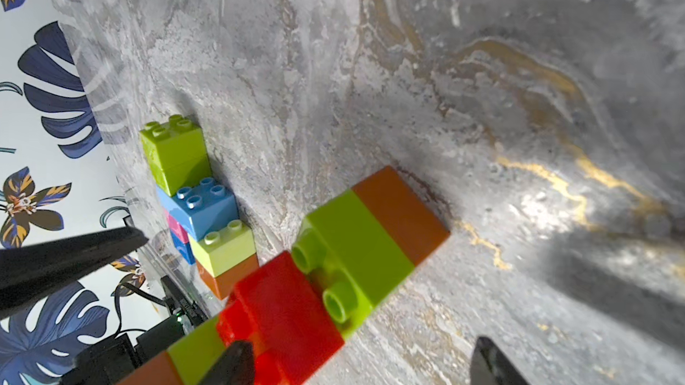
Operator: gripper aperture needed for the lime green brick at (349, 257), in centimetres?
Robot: The breadth of the lime green brick at (349, 257) is about 2.6 cm.
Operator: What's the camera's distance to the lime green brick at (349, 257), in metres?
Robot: Seen from the camera, the lime green brick at (349, 257) lies at a depth of 0.103 m.
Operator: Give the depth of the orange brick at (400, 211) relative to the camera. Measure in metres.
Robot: The camera sees the orange brick at (400, 211) at a depth of 0.120 m.
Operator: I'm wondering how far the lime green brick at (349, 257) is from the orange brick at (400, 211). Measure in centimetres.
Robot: The orange brick at (400, 211) and the lime green brick at (349, 257) sit about 2.5 cm from each other.
